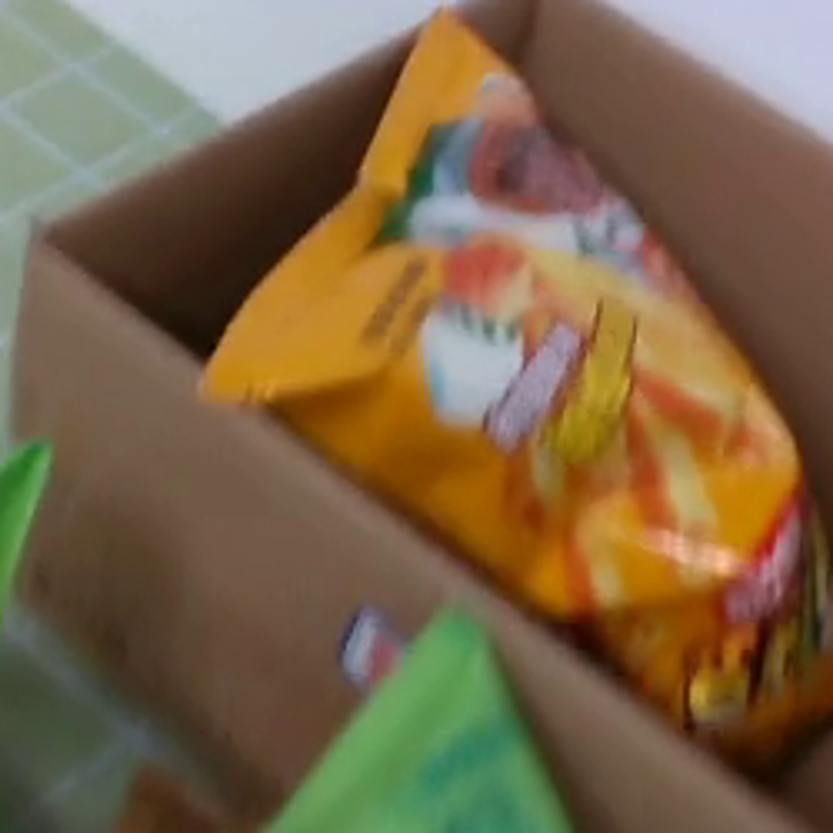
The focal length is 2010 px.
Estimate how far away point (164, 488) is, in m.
0.511
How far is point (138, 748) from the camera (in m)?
0.566
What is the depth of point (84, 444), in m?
0.527
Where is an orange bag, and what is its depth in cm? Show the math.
Position in the image: (481, 334)
Edge pixels: (337, 210), (824, 548)
Apparent size = √((824 − 337)² + (548 − 210)²) = 593 px
True size ≈ 15.9 cm
Depth = focal length × true size / apparent size = 2010 × 15.9 / 593 = 53.9 cm
